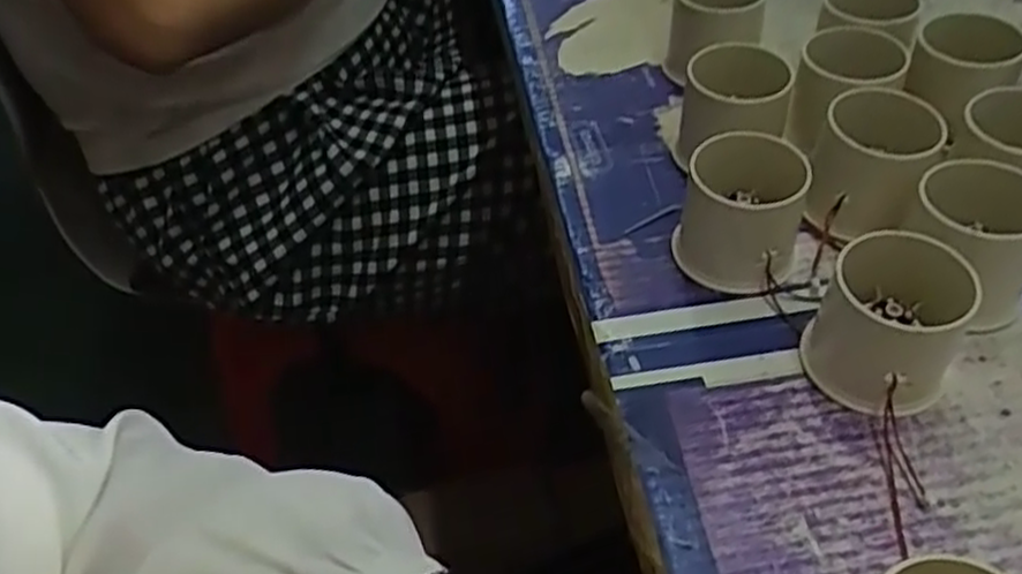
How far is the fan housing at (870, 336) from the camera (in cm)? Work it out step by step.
Edge pixels: (927, 236), (852, 409)
Real span ≈ 7.4 cm
Apparent span = √((927 − 852)² + (409 − 236)²) = 189 px
Focal length ≈ 870 px
Distance from the camera = focal length × real span ÷ apparent span = 870 × 7.4 ÷ 189 = 34.1 cm
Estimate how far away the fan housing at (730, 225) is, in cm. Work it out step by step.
Edge pixels: (758, 132), (722, 292)
Real span ≈ 7.3 cm
Apparent span = √((758 − 722)² + (292 − 132)²) = 164 px
Distance from the camera = focal length × real span ÷ apparent span = 870 × 7.3 ÷ 164 = 38.7 cm
